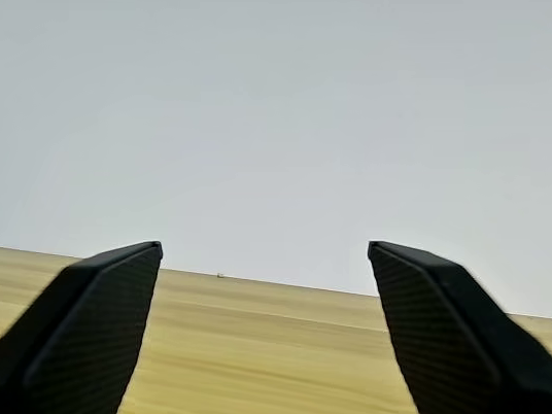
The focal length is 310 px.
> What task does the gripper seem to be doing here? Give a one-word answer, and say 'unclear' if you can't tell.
Unclear
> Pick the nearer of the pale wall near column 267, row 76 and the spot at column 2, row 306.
spot at column 2, row 306
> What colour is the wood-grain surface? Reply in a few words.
Light yellowish tan
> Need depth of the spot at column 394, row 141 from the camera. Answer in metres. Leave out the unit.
0.730
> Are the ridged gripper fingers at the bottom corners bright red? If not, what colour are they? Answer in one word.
Black
